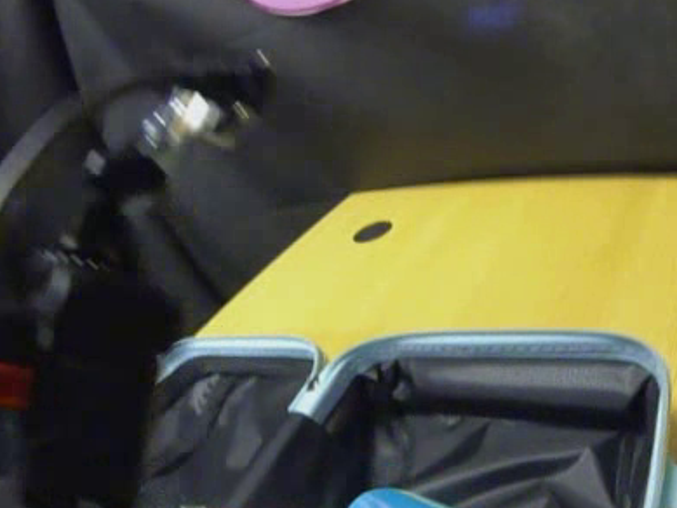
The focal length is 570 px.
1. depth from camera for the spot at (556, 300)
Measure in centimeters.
48.9 cm
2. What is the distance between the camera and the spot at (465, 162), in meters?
0.728 m
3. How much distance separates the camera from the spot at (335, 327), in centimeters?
59.3 cm
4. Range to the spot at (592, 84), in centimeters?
57.9 cm
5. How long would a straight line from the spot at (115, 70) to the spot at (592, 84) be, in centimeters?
72.2 cm
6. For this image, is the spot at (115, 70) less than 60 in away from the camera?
yes
